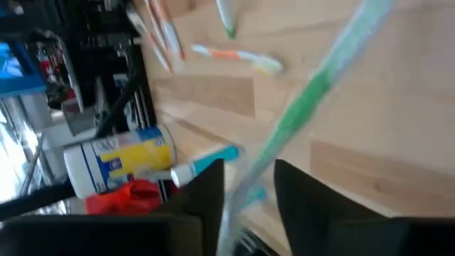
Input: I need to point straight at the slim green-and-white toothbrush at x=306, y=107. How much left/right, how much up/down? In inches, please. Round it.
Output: Move 2 inches right and 0 inches up to align with the slim green-and-white toothbrush at x=306, y=107.
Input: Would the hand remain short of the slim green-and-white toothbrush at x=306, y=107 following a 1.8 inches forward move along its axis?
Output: Yes.
